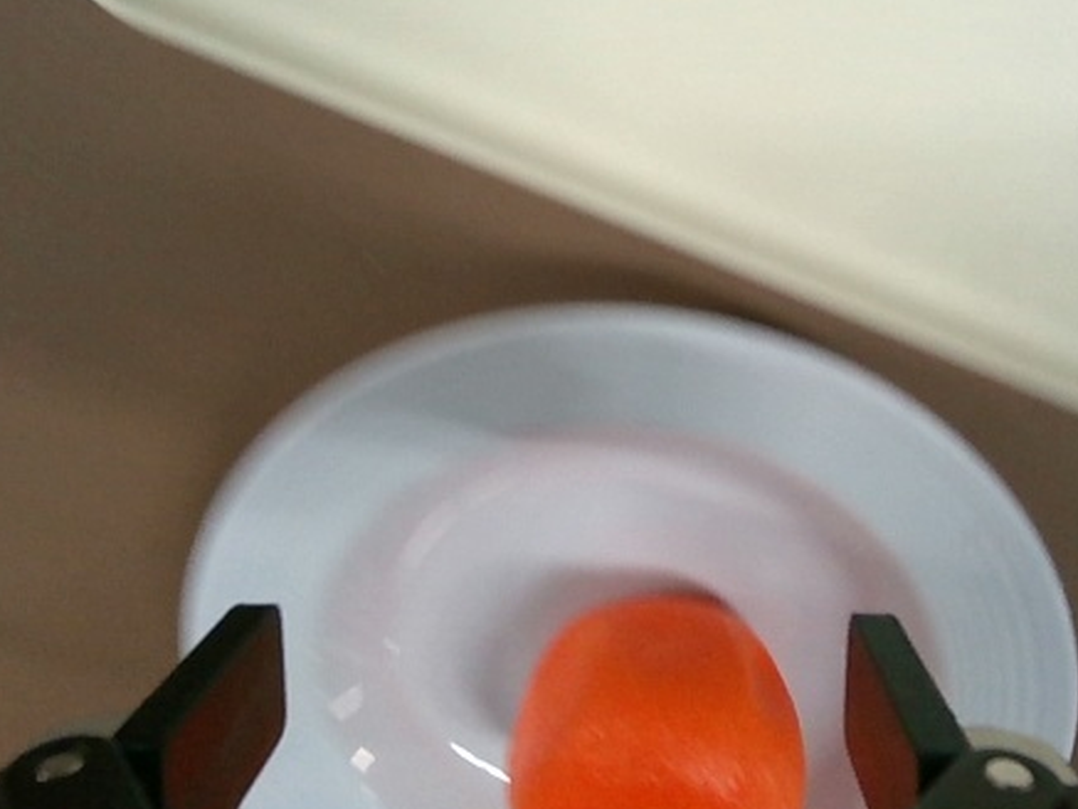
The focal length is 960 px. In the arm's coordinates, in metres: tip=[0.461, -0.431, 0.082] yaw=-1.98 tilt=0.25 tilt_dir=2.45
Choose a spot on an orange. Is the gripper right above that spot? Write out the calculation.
Orange: at (654, 736)
Where the gripper would land: (603, 469)
Gap right in the image ~ 0.013 m
Gap up in the image ~ -0.041 m
Image right, in the arm's axes = (cos(yaw), sin(yaw)) = (cos(-1.98), sin(-1.98)) = (-0.398, -0.917)
Image up, in the arm's axes = (-sin(yaw), cos(yaw)) = (0.917, -0.398)
Move = gap right * image right + gap up * image up = 0.013 * (-0.398, -0.917) + (-0.041) * (0.917, -0.398) = (-0.043, 0.004) m
New position = tip + move = (0.461, -0.431) + (-0.043, 0.004) = (0.418, -0.427) m
Distance to move = sqrt((-0.043)**2 + 0.004**2) = 0.043 m
Lined up (within 0.02 m)? 0.043 >= 0.02, so no
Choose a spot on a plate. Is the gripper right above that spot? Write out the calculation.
Plate: at (445, 489)
Where the gripper would land: (603, 469)
Gap right in the image ~ -0.038 m
Gap up in the image ~ -0.005 m
Image right, in the arm's axes = (cos(yaw), sin(yaw)) = (cos(-1.98), sin(-1.98)) = (-0.398, -0.917)
Image up, in the arm's axes = (-sin(yaw), cos(yaw)) = (0.917, -0.398)
Move = gap right * image right + gap up * image up = -0.038 * (-0.398, -0.917) + (-0.005) * (0.917, -0.398) = (0.011, 0.037) m
New position = tip + move = (0.461, -0.431) + (0.011, 0.037) = (0.472, -0.394) m
Distance to move = sqrt(0.011**2 + 0.037**2) = 0.039 m
Lined up (within 0.02 m)? 0.039 >= 0.02, so no
